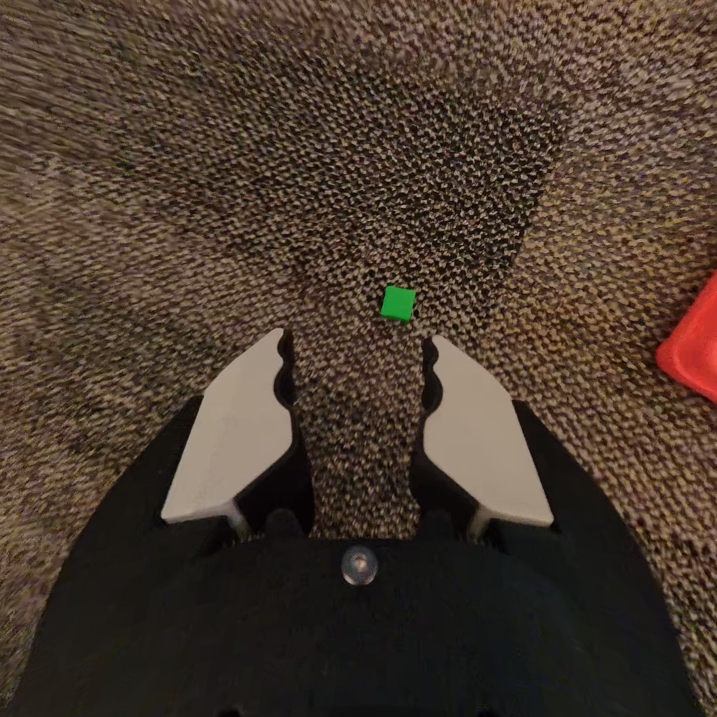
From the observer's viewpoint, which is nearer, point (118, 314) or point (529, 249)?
point (529, 249)

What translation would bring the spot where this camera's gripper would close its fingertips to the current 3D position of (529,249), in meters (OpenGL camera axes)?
(0.120, 0.068, -0.070)

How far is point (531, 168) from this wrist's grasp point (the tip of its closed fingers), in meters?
0.19

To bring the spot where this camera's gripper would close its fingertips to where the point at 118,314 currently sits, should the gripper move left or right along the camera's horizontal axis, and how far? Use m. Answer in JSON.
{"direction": "left", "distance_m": 0.205}

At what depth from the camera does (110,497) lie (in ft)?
0.20

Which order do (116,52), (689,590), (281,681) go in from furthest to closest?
(116,52)
(689,590)
(281,681)

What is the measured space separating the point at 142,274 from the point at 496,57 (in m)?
0.32

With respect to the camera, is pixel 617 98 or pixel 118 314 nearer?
pixel 617 98

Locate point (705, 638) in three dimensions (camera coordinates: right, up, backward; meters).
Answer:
(0.228, -0.184, -0.198)

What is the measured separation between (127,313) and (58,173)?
14.1 cm

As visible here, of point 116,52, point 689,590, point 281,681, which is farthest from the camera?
point 116,52

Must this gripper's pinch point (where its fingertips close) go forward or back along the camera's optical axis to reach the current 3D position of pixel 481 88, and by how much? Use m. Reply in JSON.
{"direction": "forward", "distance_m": 0.073}

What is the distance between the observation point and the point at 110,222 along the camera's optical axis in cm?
25.6

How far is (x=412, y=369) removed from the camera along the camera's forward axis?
223 millimetres

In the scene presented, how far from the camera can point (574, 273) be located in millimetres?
209

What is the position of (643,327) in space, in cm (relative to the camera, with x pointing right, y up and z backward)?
(19.3, 2.1, -20.4)

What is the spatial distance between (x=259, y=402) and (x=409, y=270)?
0.17 metres

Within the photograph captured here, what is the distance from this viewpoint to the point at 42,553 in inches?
10.50

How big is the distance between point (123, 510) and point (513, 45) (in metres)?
0.34

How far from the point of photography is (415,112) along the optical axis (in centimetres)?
22.3

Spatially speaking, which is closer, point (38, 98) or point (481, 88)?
point (481, 88)

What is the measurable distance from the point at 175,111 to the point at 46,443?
0.31 metres

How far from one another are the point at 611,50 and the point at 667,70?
0.04 meters

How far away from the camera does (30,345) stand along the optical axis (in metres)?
0.27

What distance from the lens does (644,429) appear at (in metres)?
0.20

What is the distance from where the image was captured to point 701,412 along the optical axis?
0.20 metres

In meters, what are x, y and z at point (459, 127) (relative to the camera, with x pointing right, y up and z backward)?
(0.073, 0.168, -0.219)
